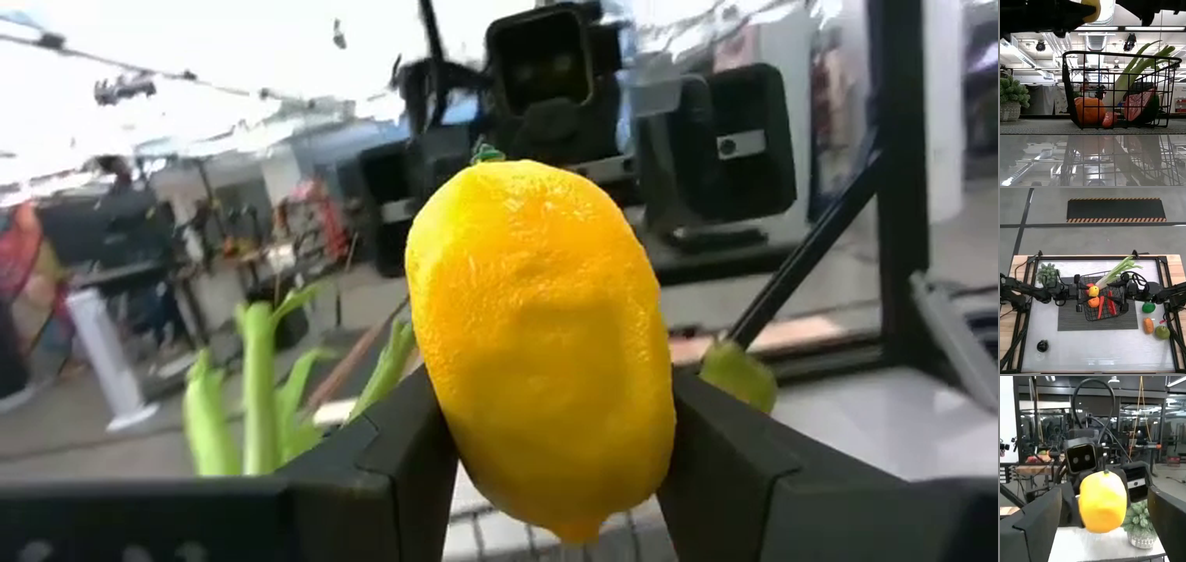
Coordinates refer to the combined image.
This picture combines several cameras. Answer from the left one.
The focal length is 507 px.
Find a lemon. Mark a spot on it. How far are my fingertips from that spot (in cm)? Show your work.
Where the fingertips would meet: at (550, 374), depth ≈ 11.0 cm
Lemon: at (536, 367), depth ≈ 7.6 cm
Ahead = object depth - fingertip depth = 7.6 - 11.0 = -3.4 cm
Right of the fingertips ≈ -0.5 cm
Down from the fingertips ≈ -0.7 cm
Distance = √(ahead² + right² + down²) = √((-3.4)² + (-0.5)² + (-0.7)²) = 3.5 cm
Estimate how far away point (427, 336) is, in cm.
8.0
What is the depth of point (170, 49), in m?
3.46
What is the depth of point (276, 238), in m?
4.08
